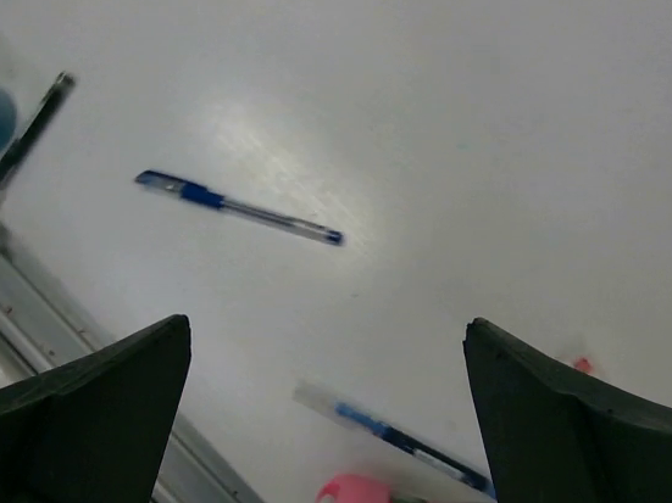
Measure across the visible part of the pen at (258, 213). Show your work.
Actual size ≈ 14.9 cm
Edge pixels: (139, 174), (342, 242)
Size in the image = √((342 - 139)² + (242 - 174)²) = 214 px
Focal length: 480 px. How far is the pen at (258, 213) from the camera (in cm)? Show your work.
Distance = focal length · actual size / size in the image = 480 · 14.9 / 214 = 33.4 cm
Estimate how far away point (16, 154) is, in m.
0.35
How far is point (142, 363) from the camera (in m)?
0.12
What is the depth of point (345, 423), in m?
0.30
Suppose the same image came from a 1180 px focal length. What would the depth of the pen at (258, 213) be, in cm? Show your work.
Distance = focal length · actual size / size in the image = 1180 · 14.9 / 214 = 82.2 cm
